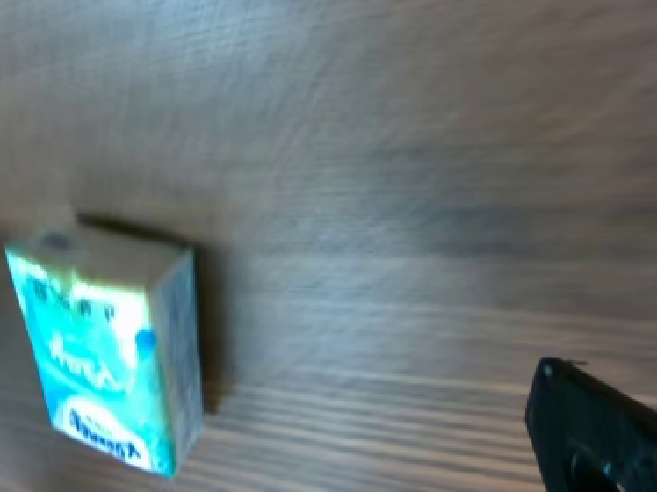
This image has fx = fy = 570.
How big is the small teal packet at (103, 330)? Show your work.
True span ≈ 7.1 cm
Endpoints: (97, 229), (112, 454)
Apparent span = √((112 − 97)² + (454 − 229)²) = 225 px
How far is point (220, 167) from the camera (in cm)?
14.8
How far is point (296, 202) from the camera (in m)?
0.14
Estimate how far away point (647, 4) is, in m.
0.09
